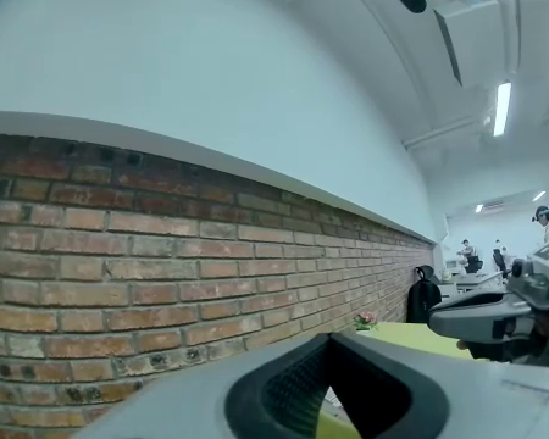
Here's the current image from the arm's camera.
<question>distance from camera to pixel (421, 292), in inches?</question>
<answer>48.7</answer>
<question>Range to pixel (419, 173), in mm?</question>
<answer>2592</answer>
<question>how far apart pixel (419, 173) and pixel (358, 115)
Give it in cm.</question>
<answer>237.4</answer>
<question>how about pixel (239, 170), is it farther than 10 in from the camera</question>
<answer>yes</answer>
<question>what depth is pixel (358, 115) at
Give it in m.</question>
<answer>1.179</answer>
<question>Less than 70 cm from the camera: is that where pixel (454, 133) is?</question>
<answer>no</answer>
